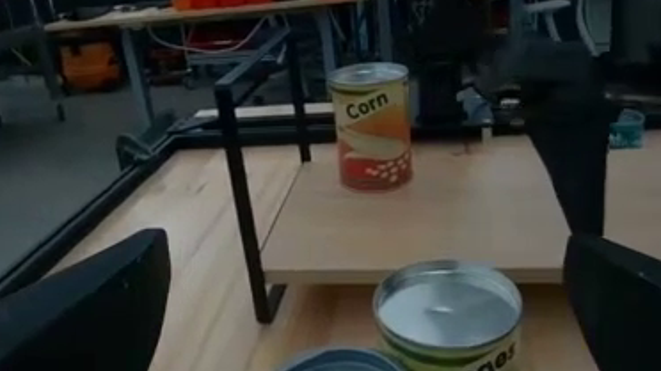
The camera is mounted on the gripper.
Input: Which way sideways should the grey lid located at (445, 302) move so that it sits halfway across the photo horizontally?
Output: Left.
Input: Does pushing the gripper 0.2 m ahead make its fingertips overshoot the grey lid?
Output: Yes.
